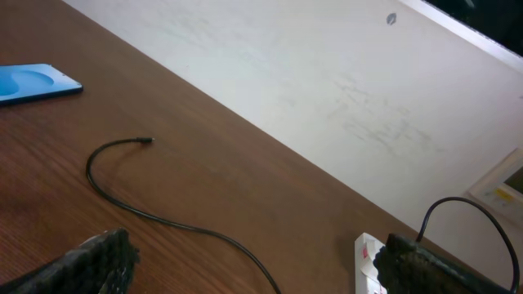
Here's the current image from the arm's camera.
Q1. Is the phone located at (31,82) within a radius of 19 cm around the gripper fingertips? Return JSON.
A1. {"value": false}

